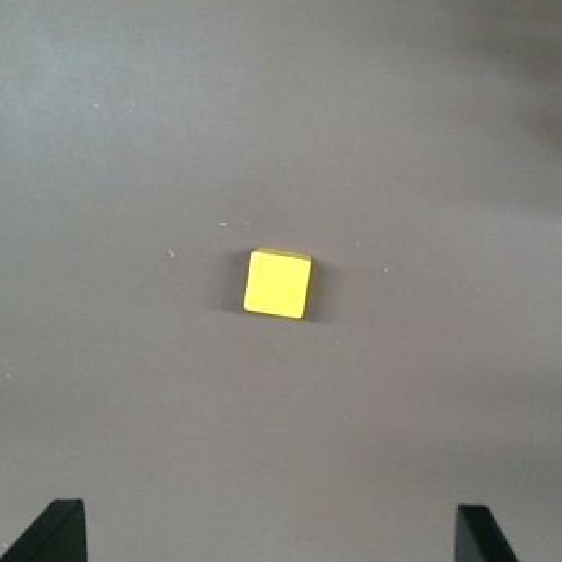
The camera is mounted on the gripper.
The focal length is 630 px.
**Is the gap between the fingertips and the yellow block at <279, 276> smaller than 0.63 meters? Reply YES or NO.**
YES

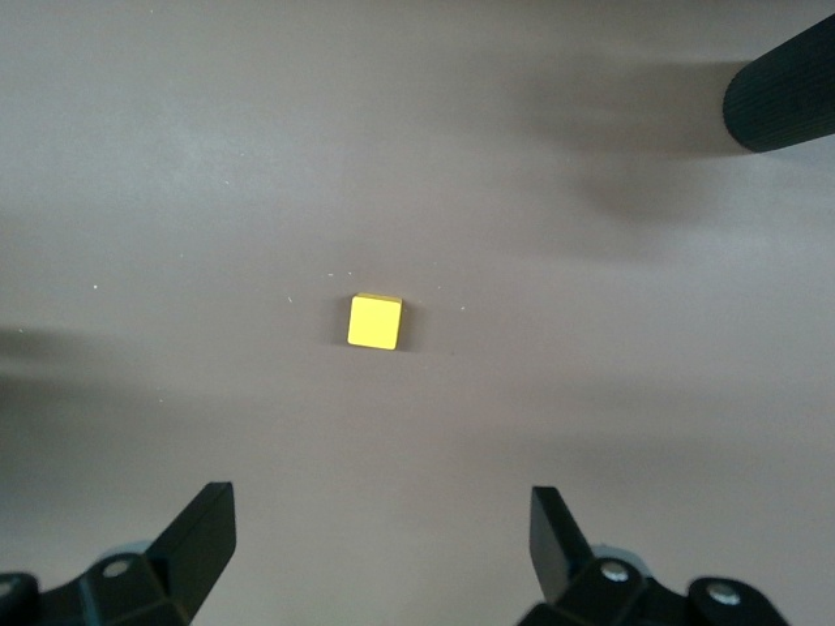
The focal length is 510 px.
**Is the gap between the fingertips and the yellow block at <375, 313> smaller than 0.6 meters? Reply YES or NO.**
YES

